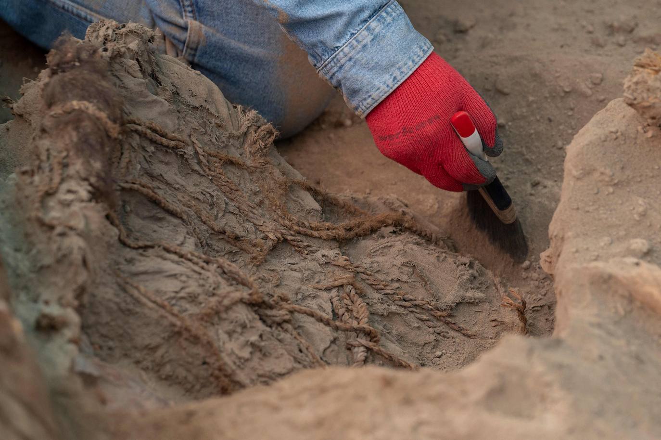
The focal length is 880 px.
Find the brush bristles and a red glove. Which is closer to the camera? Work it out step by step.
Brush bristles: at (497, 227), depth ≈ 90.8 cm
Red glove: at (431, 127), depth ≈ 80.6 cm
Depths: 80.6 < 90.8
Closer: red glove
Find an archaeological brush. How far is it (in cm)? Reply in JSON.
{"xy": [491, 199], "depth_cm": 87.8}
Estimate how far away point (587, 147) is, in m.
0.72
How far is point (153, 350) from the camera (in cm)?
64.0
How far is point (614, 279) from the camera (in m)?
0.64
